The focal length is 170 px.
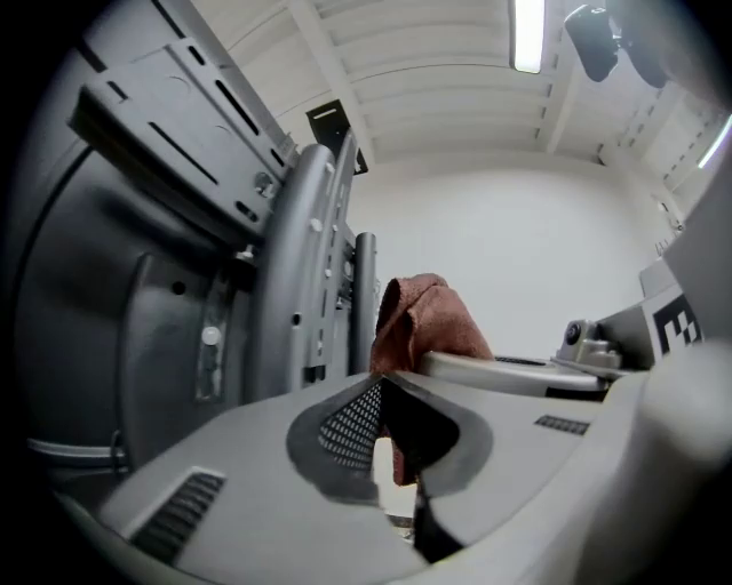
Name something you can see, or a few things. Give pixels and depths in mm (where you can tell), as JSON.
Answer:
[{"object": "cloth", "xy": [429, 326], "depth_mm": 97}, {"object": "stand", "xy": [303, 264]}]

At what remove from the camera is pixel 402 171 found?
1160 mm

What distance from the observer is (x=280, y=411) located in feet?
0.202

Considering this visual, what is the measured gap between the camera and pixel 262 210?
0.153m

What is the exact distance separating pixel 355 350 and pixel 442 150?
1.739 metres

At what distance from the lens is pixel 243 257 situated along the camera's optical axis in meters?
0.150

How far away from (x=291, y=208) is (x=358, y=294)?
0.607 ft

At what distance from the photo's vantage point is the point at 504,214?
842mm

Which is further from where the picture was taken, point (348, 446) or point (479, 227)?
point (479, 227)

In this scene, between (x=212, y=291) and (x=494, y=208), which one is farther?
(x=494, y=208)

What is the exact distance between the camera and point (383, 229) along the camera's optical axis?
966 millimetres

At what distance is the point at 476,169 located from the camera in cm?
103.1

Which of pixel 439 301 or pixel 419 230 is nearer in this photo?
pixel 439 301

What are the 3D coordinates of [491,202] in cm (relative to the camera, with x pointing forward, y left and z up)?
(89.2, -75.2, 55.3)

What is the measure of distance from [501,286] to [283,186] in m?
0.917

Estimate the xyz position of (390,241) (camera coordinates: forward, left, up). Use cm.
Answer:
(92.2, -10.3, 26.7)

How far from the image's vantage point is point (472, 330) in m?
0.099

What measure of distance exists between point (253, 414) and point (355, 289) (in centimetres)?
25.9
